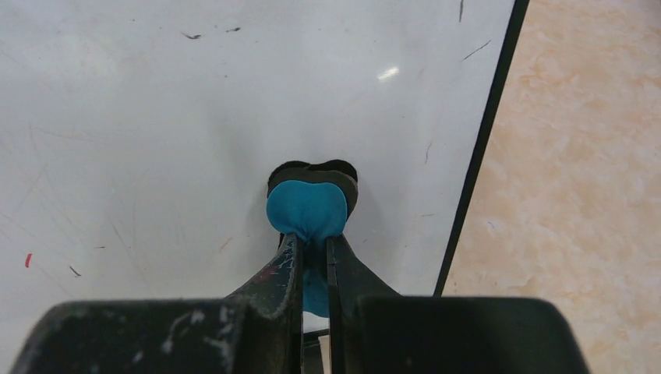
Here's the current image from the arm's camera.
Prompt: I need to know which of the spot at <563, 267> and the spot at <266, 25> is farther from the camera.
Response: spot at <563, 267>

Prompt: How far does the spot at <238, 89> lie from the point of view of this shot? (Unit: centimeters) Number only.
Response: 12

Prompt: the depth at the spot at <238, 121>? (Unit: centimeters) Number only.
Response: 13

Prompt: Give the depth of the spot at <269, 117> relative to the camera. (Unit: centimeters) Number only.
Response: 13

